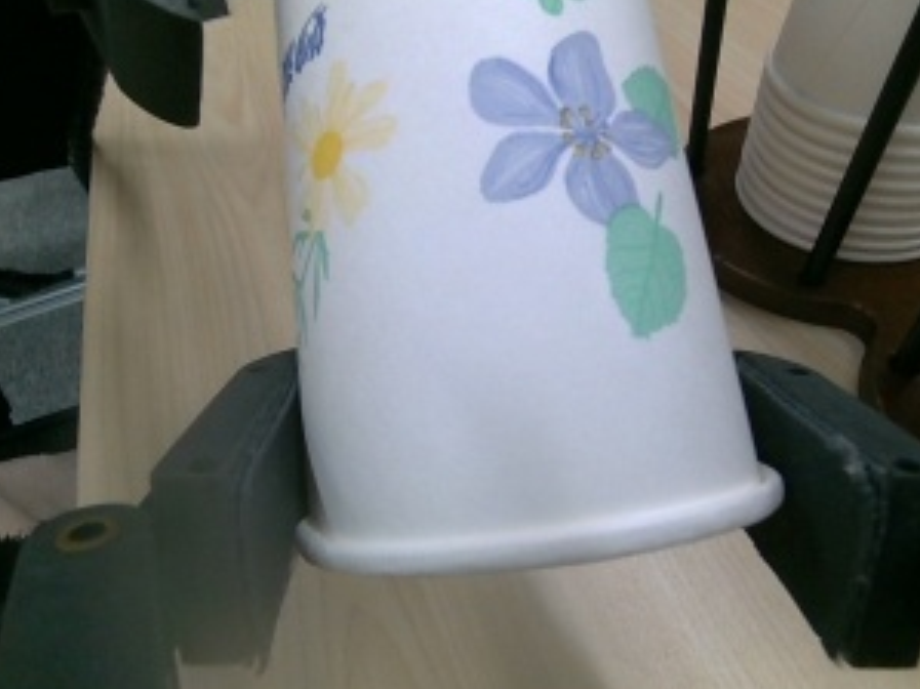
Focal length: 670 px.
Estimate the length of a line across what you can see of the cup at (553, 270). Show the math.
Actual size ≈ 4.1 cm
Endpoints: (297, 282), (709, 263)
Size in pixels = √((709 − 297)² + (282 − 263)²) = 412 px
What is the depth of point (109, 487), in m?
0.196
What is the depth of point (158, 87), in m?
0.089
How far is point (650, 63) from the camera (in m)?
0.069
